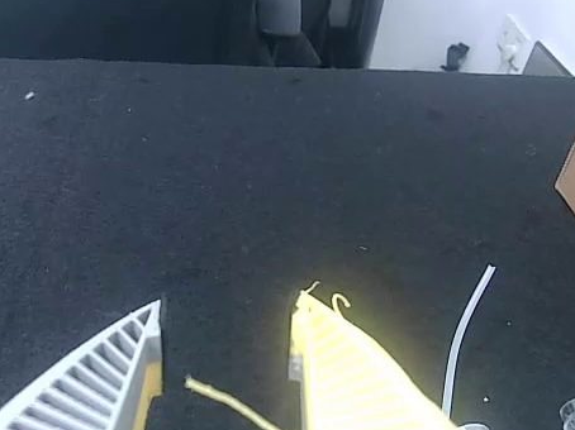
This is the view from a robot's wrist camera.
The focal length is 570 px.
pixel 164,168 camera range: 0.37m
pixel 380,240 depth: 0.33m
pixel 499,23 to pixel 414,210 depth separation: 1.30m
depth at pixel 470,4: 1.74m
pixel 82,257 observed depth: 0.30m
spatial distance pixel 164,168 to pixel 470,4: 1.61m
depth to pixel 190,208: 0.34m
